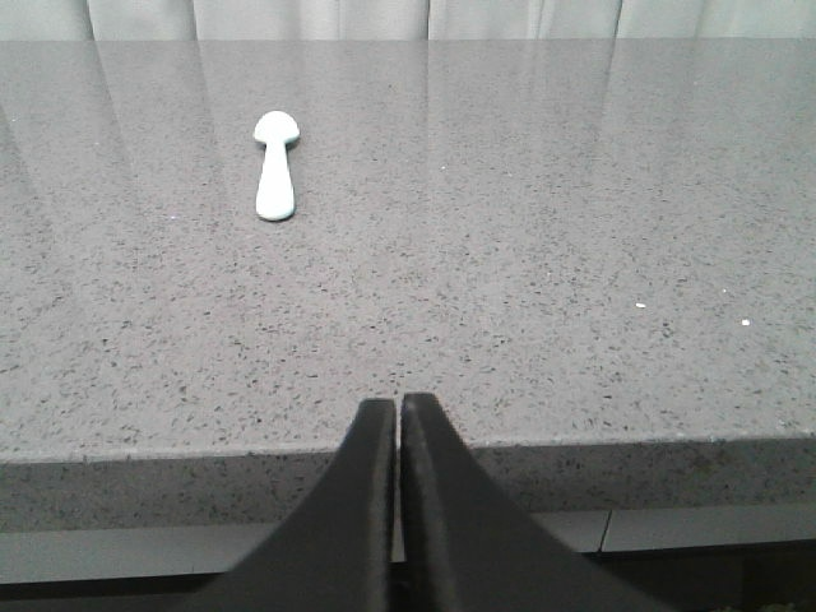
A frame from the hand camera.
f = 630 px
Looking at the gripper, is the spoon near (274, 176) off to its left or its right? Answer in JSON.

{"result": "left"}

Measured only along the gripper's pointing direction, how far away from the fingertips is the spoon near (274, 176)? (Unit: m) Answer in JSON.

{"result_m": 0.287}

